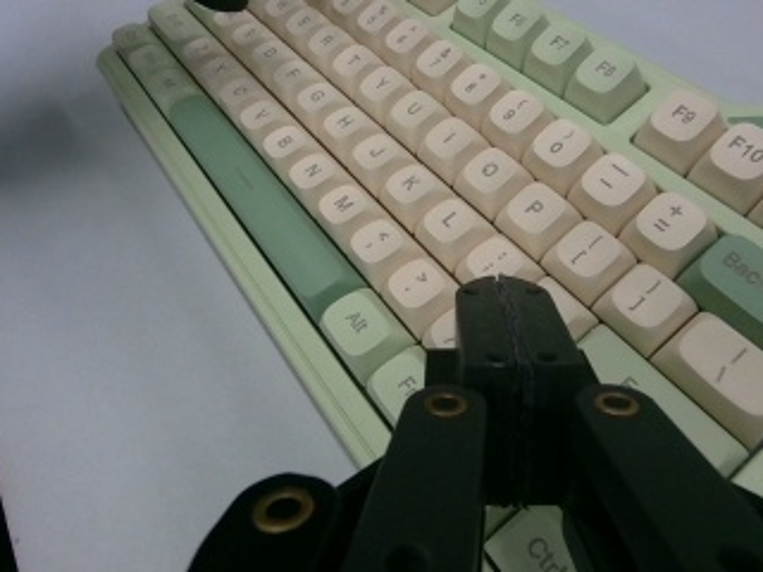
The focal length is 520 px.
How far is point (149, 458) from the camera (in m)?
0.157
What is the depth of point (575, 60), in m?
0.159
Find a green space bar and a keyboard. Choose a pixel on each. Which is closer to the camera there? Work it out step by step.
Green space bar: at (313, 268), depth: about 14.7 cm
Keyboard: at (408, 148), depth: about 16.8 cm
Comparison: 14.7 < 16.8
Closer to the camera: green space bar
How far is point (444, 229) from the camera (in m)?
0.143
